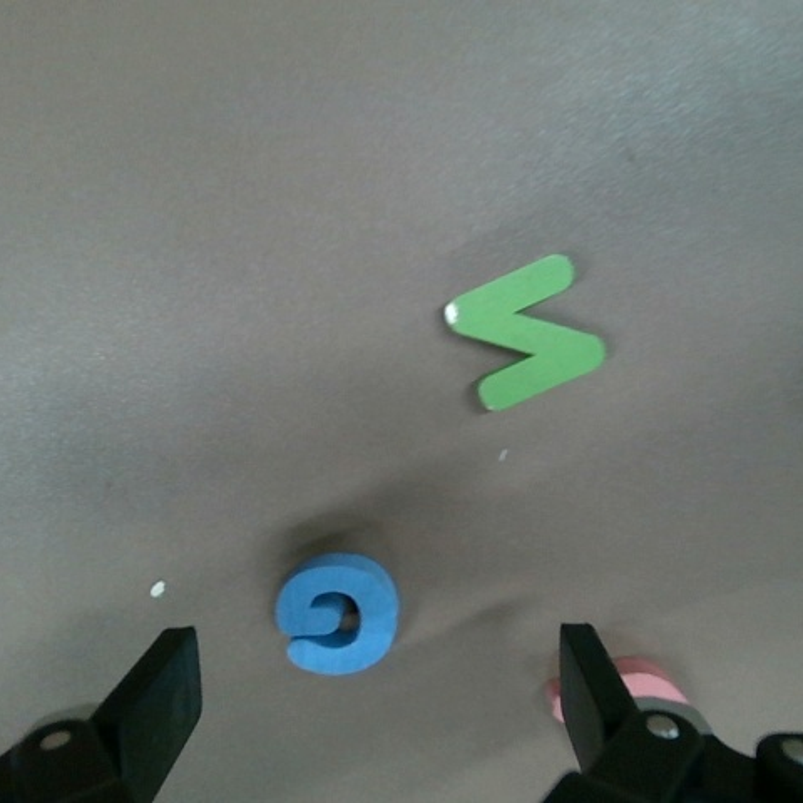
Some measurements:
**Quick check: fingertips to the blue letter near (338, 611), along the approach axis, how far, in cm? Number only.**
0.6

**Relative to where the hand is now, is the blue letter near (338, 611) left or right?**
left

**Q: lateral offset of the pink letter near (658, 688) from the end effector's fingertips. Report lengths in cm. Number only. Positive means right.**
7.3

